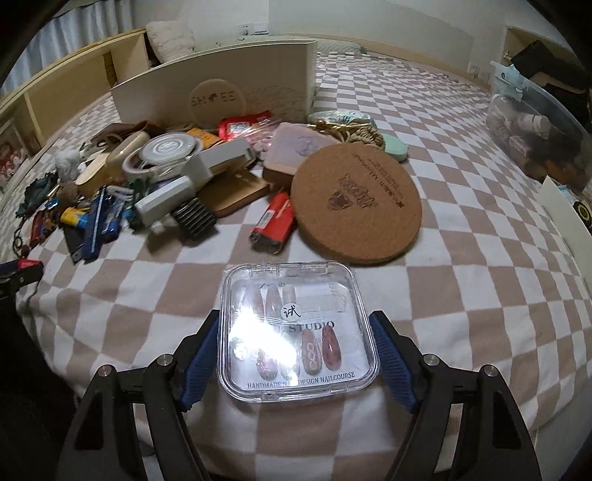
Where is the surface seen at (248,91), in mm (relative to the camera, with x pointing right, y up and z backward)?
(-61, 199, -221)

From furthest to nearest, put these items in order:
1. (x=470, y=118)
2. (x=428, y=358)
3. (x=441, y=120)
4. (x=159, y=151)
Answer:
(x=470, y=118) → (x=441, y=120) → (x=159, y=151) → (x=428, y=358)

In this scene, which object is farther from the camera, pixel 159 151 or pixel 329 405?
pixel 159 151

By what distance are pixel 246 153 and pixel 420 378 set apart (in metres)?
0.185

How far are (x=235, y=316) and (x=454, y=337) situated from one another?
12.4 cm

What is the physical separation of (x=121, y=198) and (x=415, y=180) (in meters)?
0.296

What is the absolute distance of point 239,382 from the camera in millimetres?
86

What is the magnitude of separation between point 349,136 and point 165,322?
21.6cm

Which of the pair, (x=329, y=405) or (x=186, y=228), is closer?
(x=329, y=405)

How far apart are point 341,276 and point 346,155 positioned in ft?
0.319

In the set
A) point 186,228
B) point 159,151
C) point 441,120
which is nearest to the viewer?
point 186,228

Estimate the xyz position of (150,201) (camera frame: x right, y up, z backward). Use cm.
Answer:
(-10.3, 3.7, -13.2)

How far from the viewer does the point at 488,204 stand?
18.7 centimetres

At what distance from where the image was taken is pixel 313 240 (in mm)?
144

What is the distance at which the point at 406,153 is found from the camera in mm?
220

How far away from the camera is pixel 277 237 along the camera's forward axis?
14.5 centimetres

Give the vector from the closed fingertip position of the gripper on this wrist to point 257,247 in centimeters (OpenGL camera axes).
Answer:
(-2.9, 4.1, -2.2)

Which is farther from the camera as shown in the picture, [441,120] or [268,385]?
[441,120]

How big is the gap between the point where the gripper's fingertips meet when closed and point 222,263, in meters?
0.060

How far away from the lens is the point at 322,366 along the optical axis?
0.091 meters

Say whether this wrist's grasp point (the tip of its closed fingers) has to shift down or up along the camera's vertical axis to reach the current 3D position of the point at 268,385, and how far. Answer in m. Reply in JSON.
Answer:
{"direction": "down", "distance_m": 0.019}

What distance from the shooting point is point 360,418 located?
0.086 meters

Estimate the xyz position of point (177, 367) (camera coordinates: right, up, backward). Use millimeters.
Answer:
(-44, -41, -67)

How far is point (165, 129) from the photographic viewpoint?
0.806ft

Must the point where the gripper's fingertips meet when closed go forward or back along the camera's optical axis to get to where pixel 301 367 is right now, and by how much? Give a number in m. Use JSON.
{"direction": "back", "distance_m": 0.039}

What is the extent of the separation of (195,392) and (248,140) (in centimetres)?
23.6

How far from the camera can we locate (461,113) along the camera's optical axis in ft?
1.305
